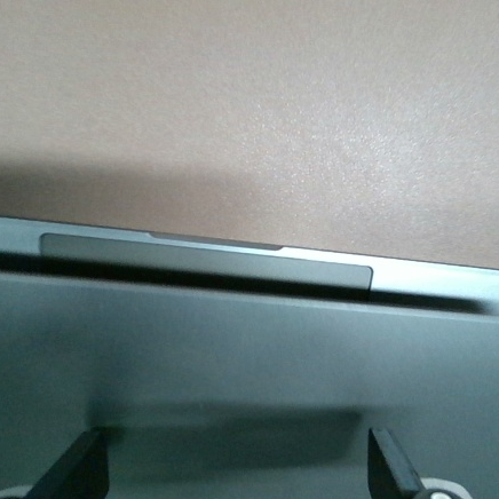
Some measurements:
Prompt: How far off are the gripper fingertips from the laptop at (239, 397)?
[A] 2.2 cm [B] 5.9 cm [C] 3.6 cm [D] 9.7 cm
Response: A

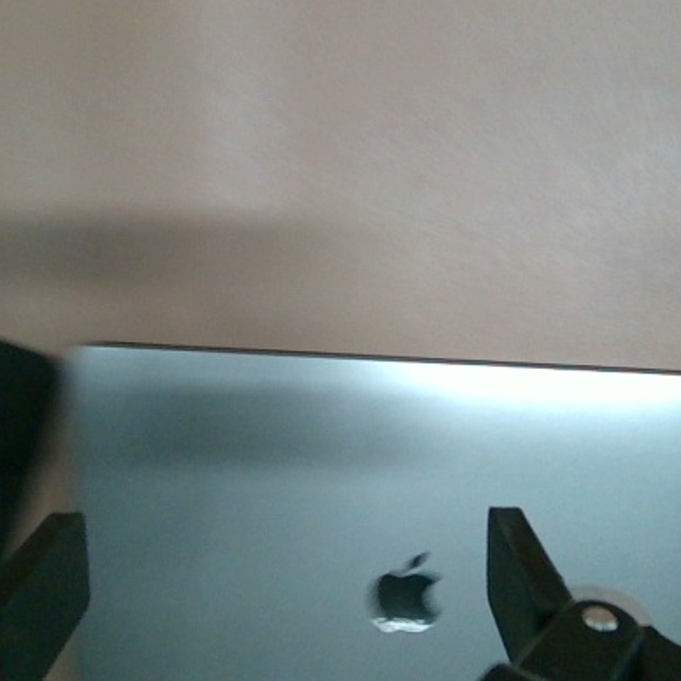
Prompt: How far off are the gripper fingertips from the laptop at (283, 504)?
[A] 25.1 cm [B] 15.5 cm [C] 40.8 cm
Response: B

